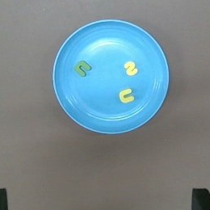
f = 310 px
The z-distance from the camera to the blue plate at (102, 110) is 55.9 centimeters.
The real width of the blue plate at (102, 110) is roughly 19.8 centimeters.
